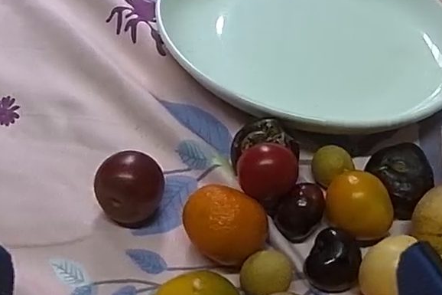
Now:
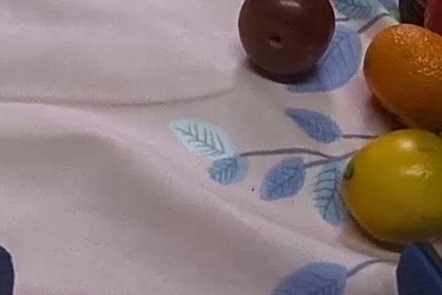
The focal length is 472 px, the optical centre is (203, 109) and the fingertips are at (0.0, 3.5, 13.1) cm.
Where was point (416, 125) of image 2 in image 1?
[219, 261]
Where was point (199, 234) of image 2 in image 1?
out of view
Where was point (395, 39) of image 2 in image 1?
[198, 201]
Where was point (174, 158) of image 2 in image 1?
[46, 287]
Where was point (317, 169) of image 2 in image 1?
[146, 293]
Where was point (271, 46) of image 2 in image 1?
[114, 205]
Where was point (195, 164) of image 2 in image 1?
[61, 291]
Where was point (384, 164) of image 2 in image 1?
out of view
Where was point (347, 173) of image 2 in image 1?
out of view
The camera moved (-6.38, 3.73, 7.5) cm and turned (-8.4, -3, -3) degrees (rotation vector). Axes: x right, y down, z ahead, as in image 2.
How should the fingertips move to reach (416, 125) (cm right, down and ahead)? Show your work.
In image 1: (219, 261)
Lens distortion: too large to triangulate
Estimated depth ≈ 16.5 cm
Right of the camera ≈ 8.0 cm
Down from the camera ≈ 0.6 cm
Offset = (right, down, depth) − fingertips = (8.0, 0.6, 16.5) − (0.0, 3.5, 13.1) = (8.0, -2.9, 3.4) cm
Between the fingers? no
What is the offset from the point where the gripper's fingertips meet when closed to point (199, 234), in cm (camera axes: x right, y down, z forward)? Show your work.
In image 1: out of view, so can't triangulate
Estimated depth ≈ 14.7 cm
Right of the camera = (x − centre x) × depth / focal length = (199 − 203) × 14.7 / 472 = -0.1 cm
Down from the camera = (y − centre y) × depth / focal length = (234 − 109) × 14.7 / 472 = 3.9 cm
Offset = (right, down, depth) − fingertips = (-0.1, 3.9, 14.7) − (0.0, 3.5, 13.1) = (-0.1, 0.4, 1.6) cm
Between the fingers? maybe
